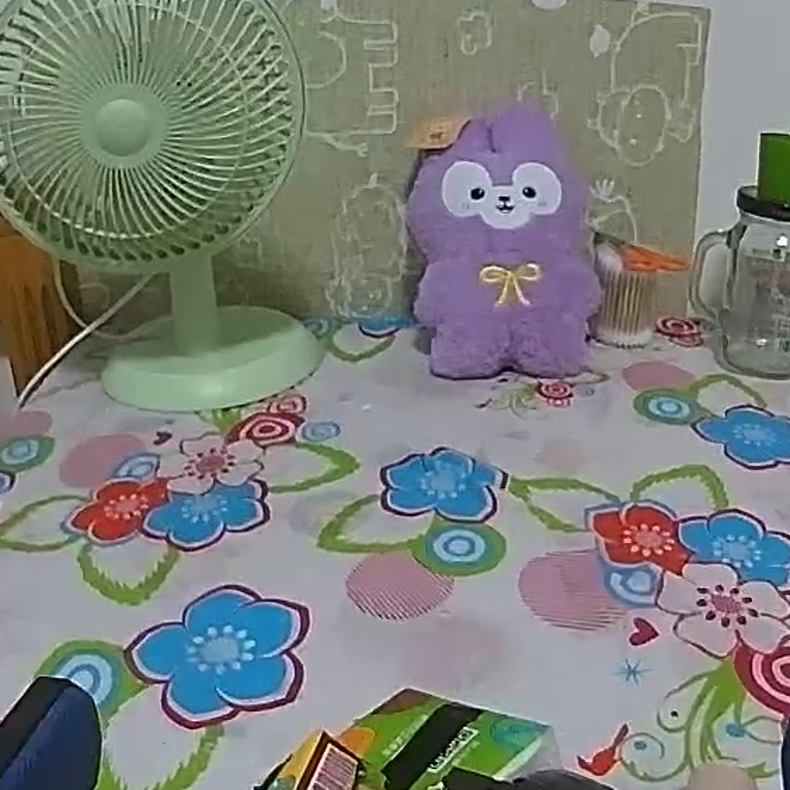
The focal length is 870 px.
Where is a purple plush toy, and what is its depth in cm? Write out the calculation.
Position in the image: (496, 212)
Edges: (421, 248), (585, 236)
Size in the image = sqrt((585 - 421)^2 + (248 - 236)^2) = 164 px
Actual size ≈ 12.6 cm
Distance = focal length * actual size / size in the image = 870 * 12.6 / 164 = 66.8 cm
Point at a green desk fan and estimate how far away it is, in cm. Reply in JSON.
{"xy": [136, 93], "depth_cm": 45.5}
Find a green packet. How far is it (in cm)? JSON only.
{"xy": [410, 738], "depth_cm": 29.8}
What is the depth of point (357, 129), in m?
0.694
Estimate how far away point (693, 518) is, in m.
0.473
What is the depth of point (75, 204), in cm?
48.7
